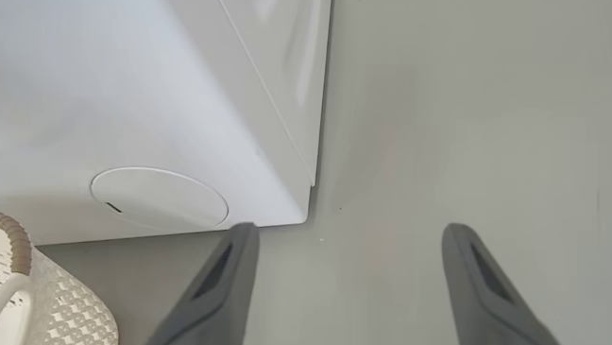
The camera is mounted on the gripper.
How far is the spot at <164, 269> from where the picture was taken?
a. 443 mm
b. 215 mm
a
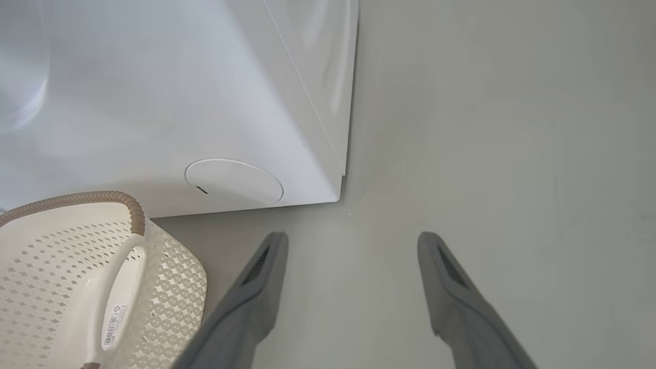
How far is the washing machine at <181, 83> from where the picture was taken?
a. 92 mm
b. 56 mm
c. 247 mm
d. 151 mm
c
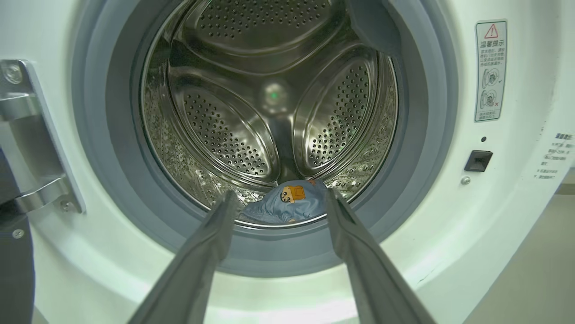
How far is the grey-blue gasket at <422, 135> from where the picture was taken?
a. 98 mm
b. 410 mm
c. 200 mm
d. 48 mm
c
